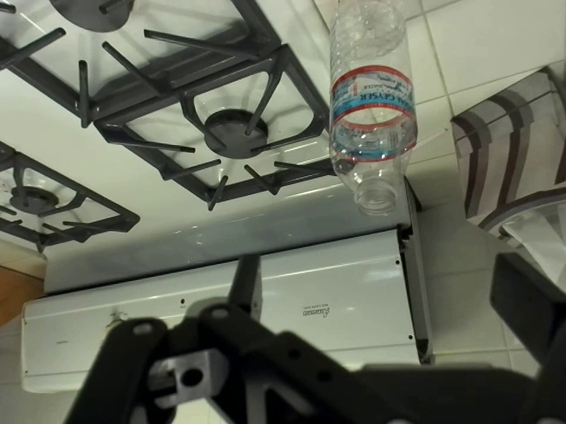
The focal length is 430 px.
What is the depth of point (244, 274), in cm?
13.7
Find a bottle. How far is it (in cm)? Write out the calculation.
Position in the image: (373, 115)
Edge pixels: (331, 107), (414, 107)
Apparent size = 414 − 331 = 83 px
True size ≈ 5.8 cm
Depth = focal length × true size / apparent size = 430 × 5.8 / 83 = 30.0 cm
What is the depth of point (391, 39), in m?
0.330
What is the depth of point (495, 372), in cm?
9.4
